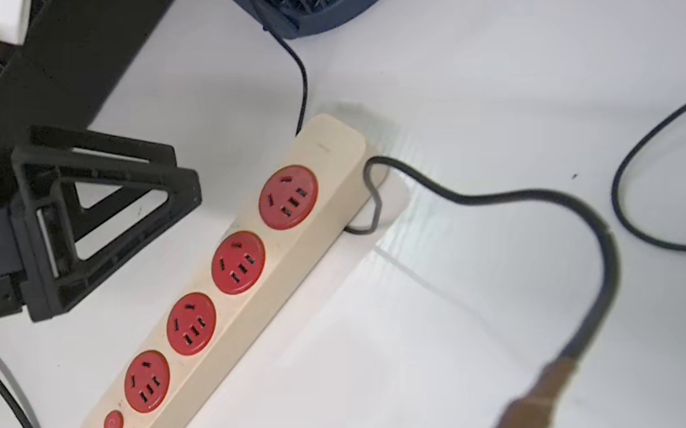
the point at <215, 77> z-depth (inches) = 18.0
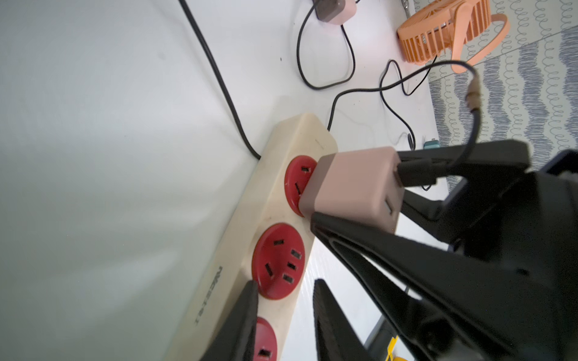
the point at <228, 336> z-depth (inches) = 2.5
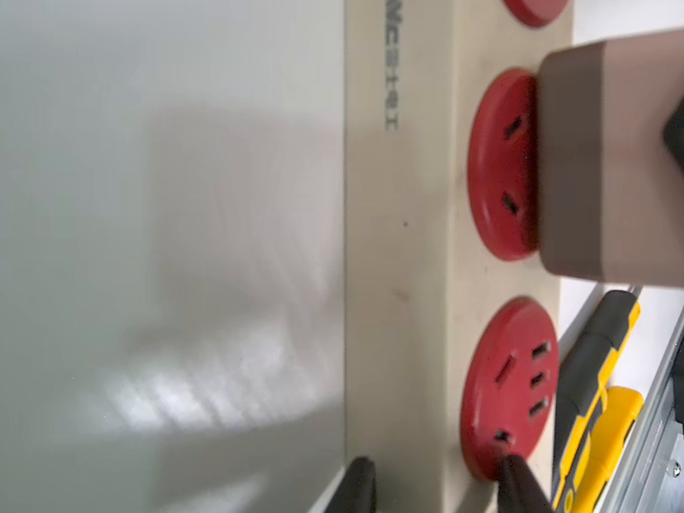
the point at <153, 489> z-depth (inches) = 3.2
